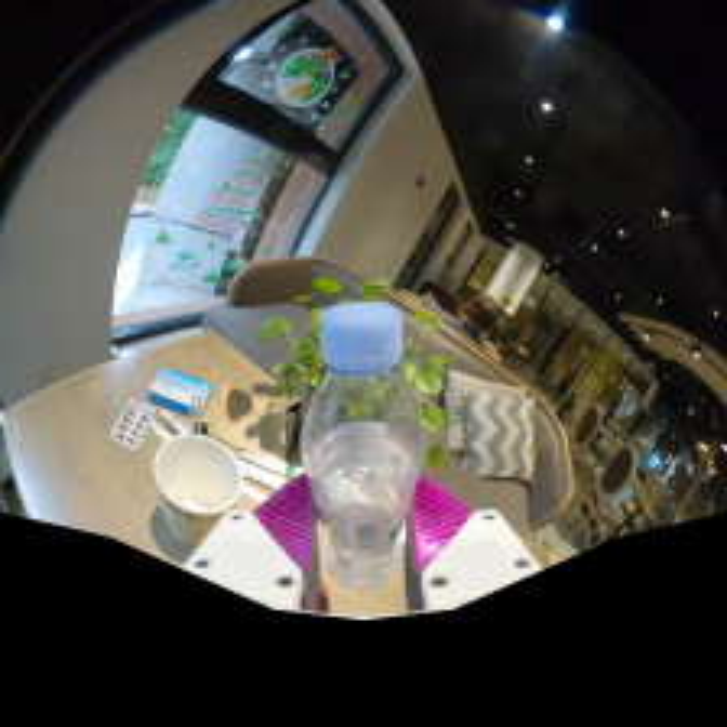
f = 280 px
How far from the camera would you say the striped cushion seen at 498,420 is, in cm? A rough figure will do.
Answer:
113
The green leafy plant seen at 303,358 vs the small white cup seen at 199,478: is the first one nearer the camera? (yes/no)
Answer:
No
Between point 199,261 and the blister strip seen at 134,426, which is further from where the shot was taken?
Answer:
point 199,261
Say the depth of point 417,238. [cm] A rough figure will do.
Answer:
324
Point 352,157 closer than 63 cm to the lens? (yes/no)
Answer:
No
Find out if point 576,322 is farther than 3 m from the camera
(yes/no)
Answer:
Yes
